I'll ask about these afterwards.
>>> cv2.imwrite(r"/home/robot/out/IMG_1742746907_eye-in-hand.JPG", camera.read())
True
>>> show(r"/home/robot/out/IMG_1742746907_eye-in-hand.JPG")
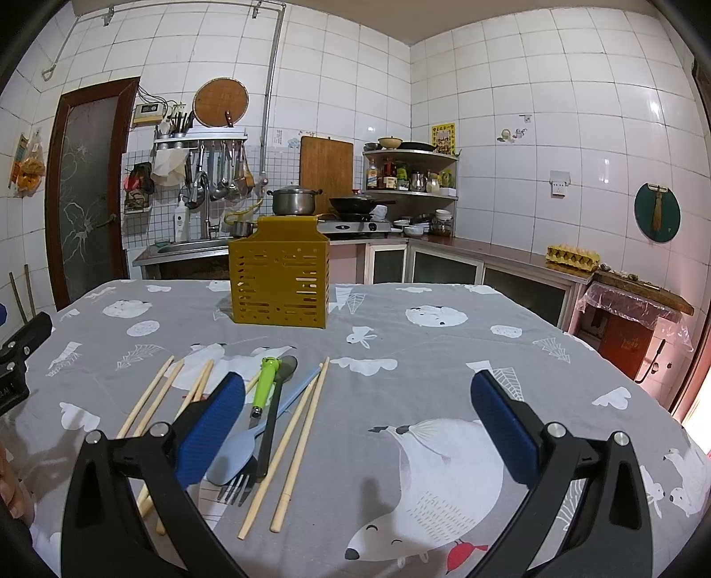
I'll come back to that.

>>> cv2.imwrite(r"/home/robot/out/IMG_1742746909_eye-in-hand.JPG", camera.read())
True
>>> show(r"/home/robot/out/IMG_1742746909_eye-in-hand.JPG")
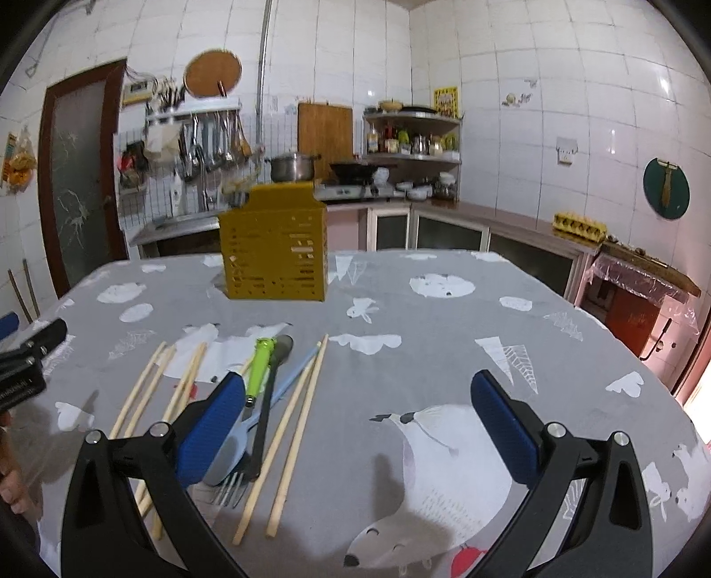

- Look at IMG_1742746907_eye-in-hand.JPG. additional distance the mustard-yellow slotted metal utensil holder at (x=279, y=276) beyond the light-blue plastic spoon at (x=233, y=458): 0.7 ft
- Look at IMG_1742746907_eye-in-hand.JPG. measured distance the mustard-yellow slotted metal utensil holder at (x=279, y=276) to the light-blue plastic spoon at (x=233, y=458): 0.9 ft
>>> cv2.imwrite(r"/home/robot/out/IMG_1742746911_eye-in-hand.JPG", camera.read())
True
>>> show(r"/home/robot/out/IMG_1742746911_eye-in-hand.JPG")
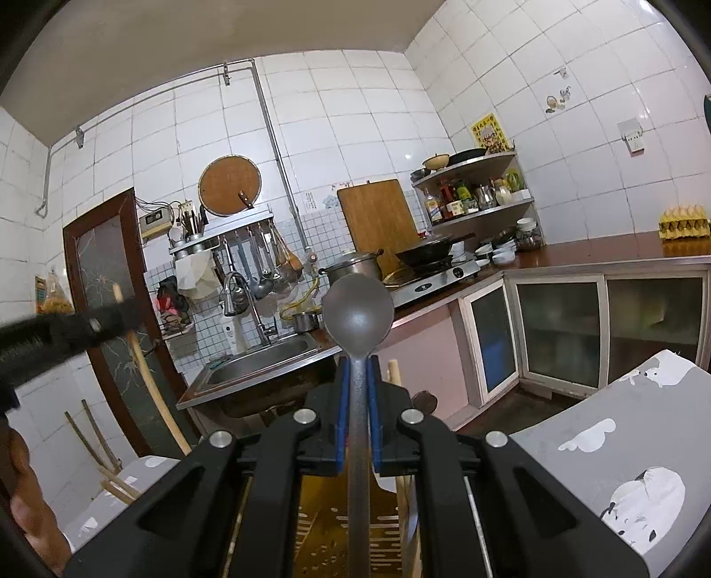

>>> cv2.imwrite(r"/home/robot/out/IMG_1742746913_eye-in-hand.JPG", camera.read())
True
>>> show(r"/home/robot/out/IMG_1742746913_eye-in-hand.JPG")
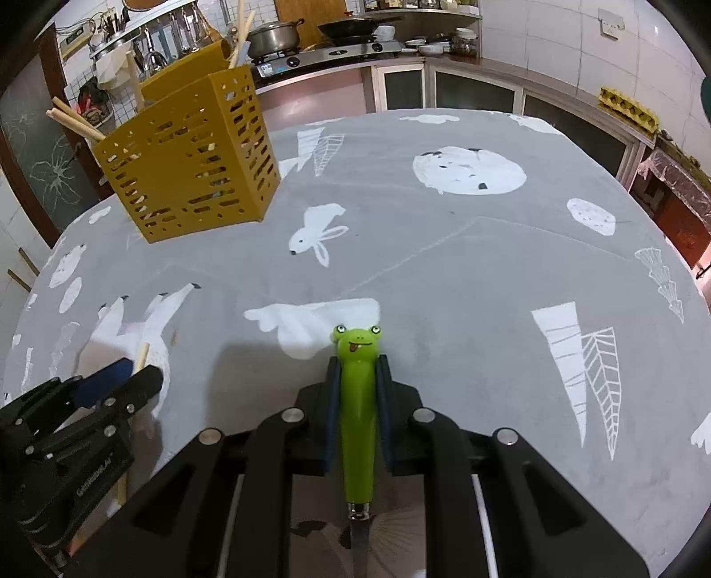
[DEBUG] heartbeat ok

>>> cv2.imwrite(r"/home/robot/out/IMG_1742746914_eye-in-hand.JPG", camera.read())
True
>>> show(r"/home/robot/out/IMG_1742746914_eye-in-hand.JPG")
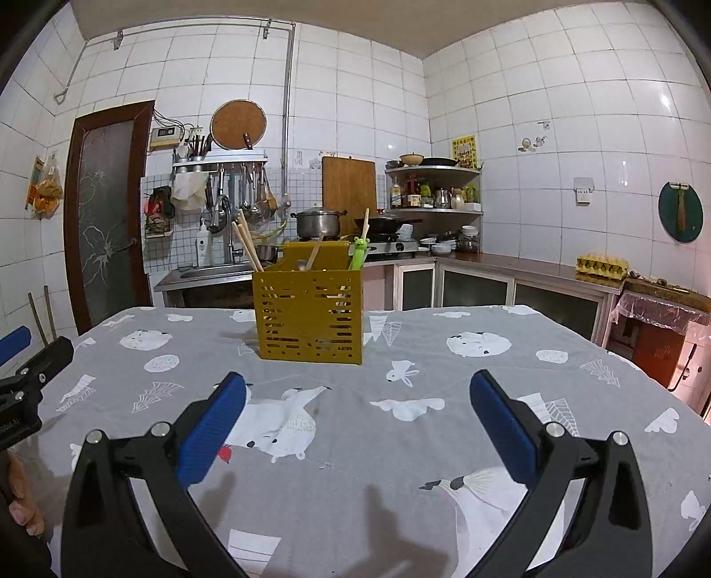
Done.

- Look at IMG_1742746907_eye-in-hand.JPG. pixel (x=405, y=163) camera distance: 6.6 ft
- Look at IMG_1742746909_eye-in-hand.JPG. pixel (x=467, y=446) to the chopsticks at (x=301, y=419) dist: 0.4 ft
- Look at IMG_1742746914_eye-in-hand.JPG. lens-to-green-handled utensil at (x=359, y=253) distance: 1.3 ft
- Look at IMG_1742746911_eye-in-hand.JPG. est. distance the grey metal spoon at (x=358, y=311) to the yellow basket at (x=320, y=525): 0.5 ft
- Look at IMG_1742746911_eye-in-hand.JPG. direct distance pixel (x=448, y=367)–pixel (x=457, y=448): 4.1 ft
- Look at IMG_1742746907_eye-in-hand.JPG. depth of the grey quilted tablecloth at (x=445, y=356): 1.1 ft
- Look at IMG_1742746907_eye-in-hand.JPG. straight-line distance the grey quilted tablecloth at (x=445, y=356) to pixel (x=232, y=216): 5.2 ft
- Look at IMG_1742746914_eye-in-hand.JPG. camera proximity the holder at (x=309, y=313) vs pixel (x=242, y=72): the holder at (x=309, y=313)
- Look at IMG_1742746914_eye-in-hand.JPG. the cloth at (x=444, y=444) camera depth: 0.7 ft
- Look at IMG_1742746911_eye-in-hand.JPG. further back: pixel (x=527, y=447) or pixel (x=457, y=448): pixel (x=527, y=447)
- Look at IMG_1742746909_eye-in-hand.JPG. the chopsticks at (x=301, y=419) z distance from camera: 0.7 ft
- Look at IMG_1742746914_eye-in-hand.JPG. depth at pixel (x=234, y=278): 3.5 ft
